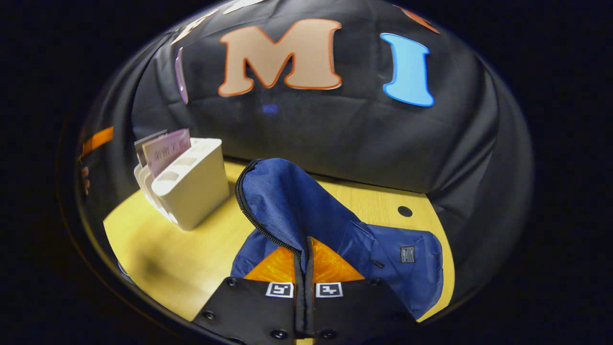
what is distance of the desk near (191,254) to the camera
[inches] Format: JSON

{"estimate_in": 8.7}

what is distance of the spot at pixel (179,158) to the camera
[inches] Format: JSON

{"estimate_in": 13.3}

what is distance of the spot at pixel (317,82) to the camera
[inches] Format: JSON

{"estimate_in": 14.5}

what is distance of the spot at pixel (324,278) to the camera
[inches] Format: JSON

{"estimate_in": 2.9}

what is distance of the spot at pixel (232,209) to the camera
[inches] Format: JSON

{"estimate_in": 14.9}

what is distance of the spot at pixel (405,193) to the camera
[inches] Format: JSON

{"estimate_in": 20.5}

